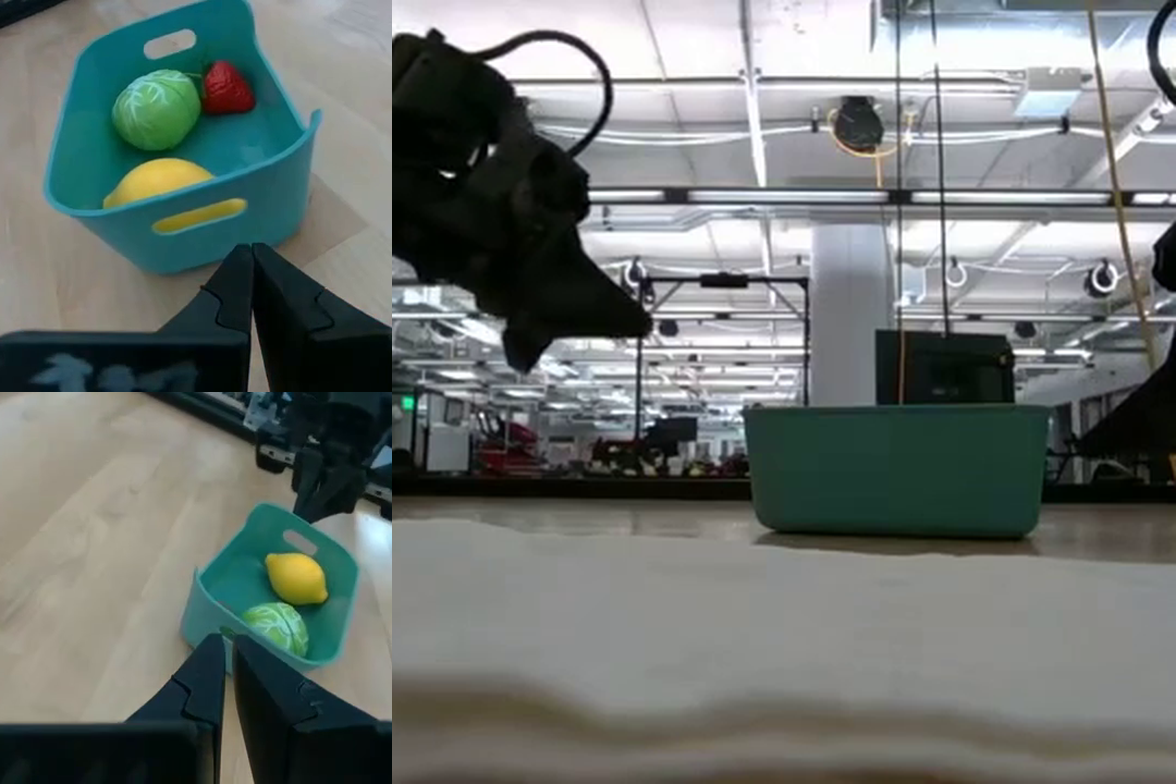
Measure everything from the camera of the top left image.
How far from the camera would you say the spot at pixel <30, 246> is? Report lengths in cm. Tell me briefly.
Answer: Depth: 20.2 cm.
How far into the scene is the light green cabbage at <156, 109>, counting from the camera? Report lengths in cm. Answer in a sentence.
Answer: I'd say 19.3 cm.
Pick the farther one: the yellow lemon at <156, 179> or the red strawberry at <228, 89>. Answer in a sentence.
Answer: The red strawberry is more distant.
